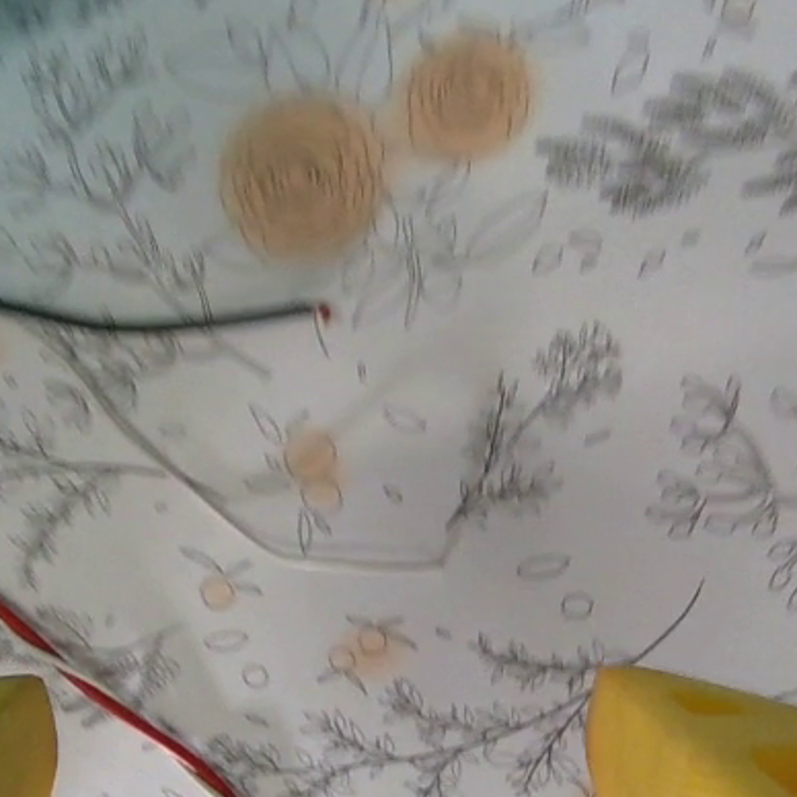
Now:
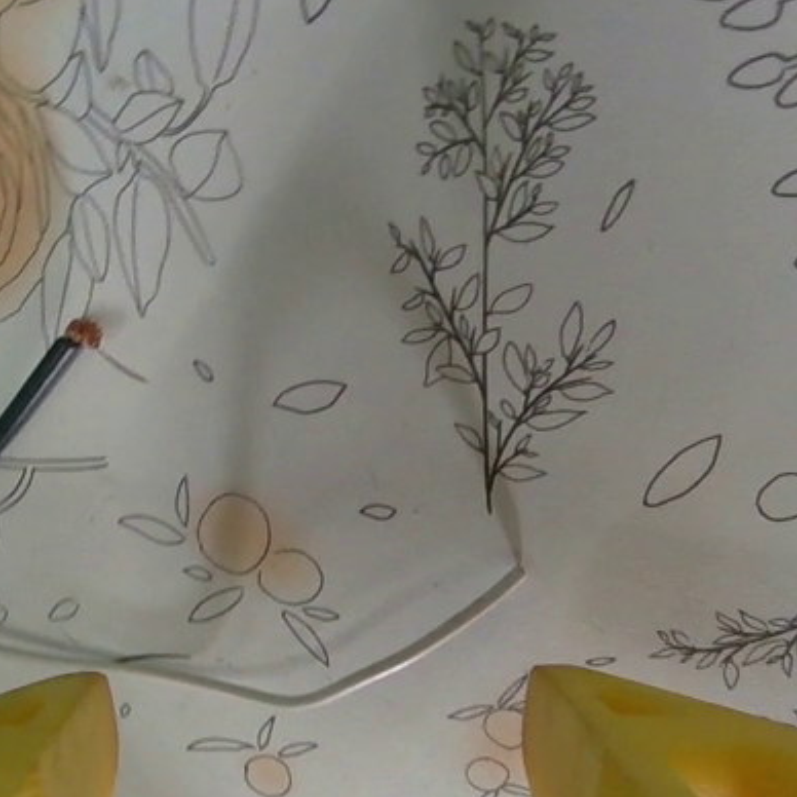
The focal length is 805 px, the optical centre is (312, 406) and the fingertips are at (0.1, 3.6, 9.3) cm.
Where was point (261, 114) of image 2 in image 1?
[483, 284]
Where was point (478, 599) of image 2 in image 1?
[409, 563]
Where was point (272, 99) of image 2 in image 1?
[492, 283]
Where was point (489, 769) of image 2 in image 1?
[345, 657]
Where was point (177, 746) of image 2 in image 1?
[176, 544]
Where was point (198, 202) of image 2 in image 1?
[423, 298]
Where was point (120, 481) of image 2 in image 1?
[269, 389]
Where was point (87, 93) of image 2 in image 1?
[411, 212]
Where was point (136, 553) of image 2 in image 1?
[244, 429]
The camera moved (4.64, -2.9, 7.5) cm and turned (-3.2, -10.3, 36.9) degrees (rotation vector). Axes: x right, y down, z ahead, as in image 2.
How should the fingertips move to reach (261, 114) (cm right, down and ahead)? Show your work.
Same point in image 1: (483, 284)
Lens distortion: small
Corrected for the turn = (483, 284) rotated by (3.2, 10.3, -36.9) degrees = (504, 104)
Shift in x = 504 - 261 = 243 px
Pixels from centre = 504 - 312 = 192 px
Depth = (focal length · move right - pixels from centre · move ahead) / shift = (805 · 4.64 - 192 · 7.5) / 243 = (3735.2 - 1440) / 243 = 2295.2 / 243 = 9.4 cm
Right of the camera = (x - centre x) · depth / focal length = (261 - 312) · 9.4 / 805 = -0.6 cm
Down from the camera = (y - centre y) · depth / focal length = (114 - 406) · 9.4 / 805 = -3.4 cm
Offset = (right, down, depth) - fingertips = (-0.6, -3.4, 9.4) - (0.1, 3.6, 9.3) = (-0.7, -7.0, 0.1) cm
Between the fingers? no
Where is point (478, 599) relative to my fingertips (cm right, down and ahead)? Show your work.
Same point in image 1: (409, 563)
Lens distortion: small
Corrected for the turn = (409, 563) rotated by (3.2, 10.3, -36.9) degrees = (615, 387)
Shift in y = 387 - 599 = -212 px
Pixels from centre = 387 - 406 = -19 px
Depth = (focal length · move down - pixels from centre · move ahead) / shift = (805 · (-2.9) - (-19) · 7.5) / (-212) = (-2334.5 - (-142.5)) / (-212) = -2192 / (-212) = 10.3 cm
Right of the camera = (x - centre x) · depth / focal length = (478 - 312) · 10.3 / 805 = 2.1 cm
Down from the camera = (y - centre y) · depth / focal length = (599 - 406) · 10.3 / 805 = 2.5 cm
Offset = (right, down, depth) - fingertips = (2.1, 2.5, 10.3) - (0.1, 3.6, 9.3) = (2.0, -1.1, 1.0) cm
Between the fingers? maybe
